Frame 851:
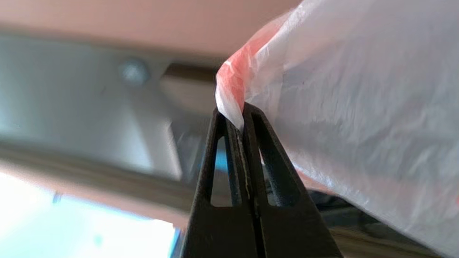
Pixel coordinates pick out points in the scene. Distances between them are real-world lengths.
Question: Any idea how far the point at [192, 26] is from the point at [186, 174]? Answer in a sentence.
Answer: From the point at [192, 26] to the point at [186, 174] it is 51.4 centimetres.

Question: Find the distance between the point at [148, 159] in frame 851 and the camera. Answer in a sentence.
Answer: Looking through the camera, the point at [148, 159] in frame 851 is about 92.1 centimetres away.

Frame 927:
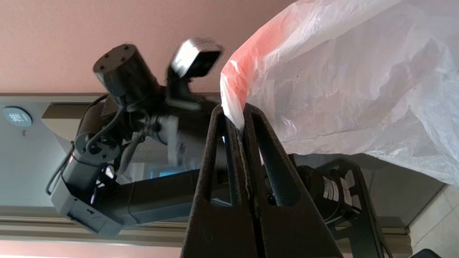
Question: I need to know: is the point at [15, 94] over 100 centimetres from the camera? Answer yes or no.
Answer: No

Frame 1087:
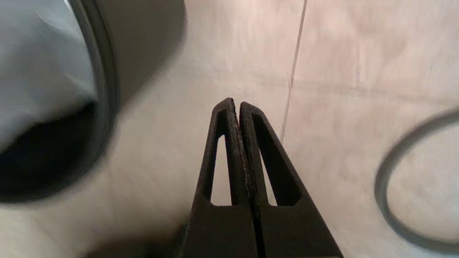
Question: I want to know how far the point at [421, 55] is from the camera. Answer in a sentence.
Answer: The camera sees the point at [421, 55] at a depth of 38.2 centimetres.

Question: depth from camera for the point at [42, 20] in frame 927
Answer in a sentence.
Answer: Looking through the camera, the point at [42, 20] in frame 927 is about 47.6 centimetres away.

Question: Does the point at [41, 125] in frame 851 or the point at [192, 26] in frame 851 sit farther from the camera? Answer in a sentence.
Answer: Measured from the camera, the farther of the point at [41, 125] in frame 851 and the point at [192, 26] in frame 851 is the point at [41, 125] in frame 851.

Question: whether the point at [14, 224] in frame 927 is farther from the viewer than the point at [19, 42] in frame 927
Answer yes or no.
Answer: Yes

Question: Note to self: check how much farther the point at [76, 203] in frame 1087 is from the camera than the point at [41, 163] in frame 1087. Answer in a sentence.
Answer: From the camera, the point at [76, 203] in frame 1087 is more distant than the point at [41, 163] in frame 1087 by 34.2 centimetres.

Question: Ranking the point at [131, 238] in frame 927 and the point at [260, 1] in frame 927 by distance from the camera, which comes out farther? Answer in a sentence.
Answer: Of the point at [131, 238] in frame 927 and the point at [260, 1] in frame 927, the one farther from the camera is the point at [131, 238] in frame 927.

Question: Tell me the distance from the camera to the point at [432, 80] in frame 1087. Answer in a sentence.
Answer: The point at [432, 80] in frame 1087 appears at a camera distance of 39.5 centimetres.

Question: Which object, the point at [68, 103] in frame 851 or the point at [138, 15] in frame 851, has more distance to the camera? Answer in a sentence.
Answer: Measured from the camera, the farther of the point at [68, 103] in frame 851 and the point at [138, 15] in frame 851 is the point at [68, 103] in frame 851.

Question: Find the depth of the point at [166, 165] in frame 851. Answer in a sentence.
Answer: The distance between the lens and the point at [166, 165] in frame 851 is 91.2 centimetres.

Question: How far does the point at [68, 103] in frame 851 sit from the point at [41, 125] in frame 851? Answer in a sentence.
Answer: In the real scene, the point at [41, 125] in frame 851 and the point at [68, 103] in frame 851 are separated by 21.4 centimetres, point to point.

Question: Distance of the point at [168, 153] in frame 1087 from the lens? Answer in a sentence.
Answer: The point at [168, 153] in frame 1087 is at a depth of 52.2 centimetres.

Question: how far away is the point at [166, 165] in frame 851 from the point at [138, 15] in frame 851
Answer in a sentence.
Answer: The point at [166, 165] in frame 851 lies at a distance from the point at [138, 15] in frame 851 of about 50.1 centimetres.

